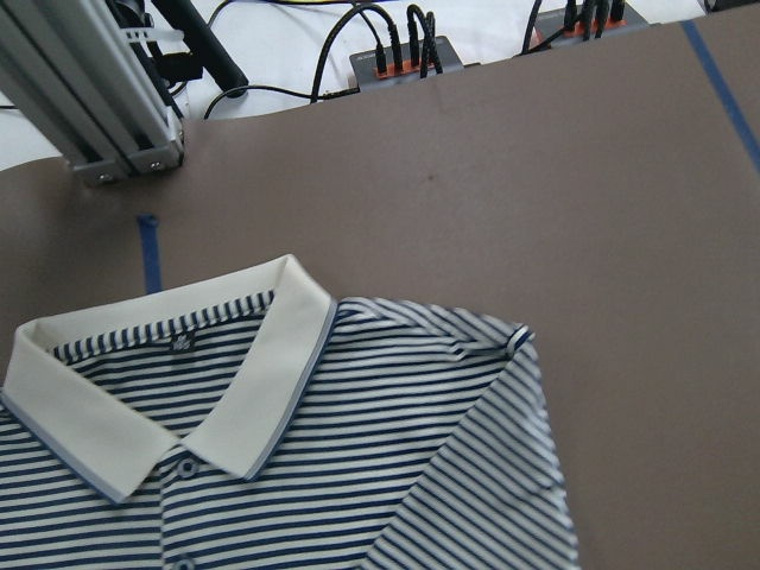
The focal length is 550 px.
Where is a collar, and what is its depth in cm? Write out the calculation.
Location: (103, 439)
Edge pixels: (29, 427), (320, 353)
Size in pixels = √((320 − 29)² + (427 − 353)²) = 300 px
True size ≈ 16.4 cm
Depth = focal length × true size ÷ size in pixels = 550 × 16.4 ÷ 300 = 30.1 cm
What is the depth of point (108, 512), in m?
0.295
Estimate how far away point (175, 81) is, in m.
0.465
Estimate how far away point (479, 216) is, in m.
0.354
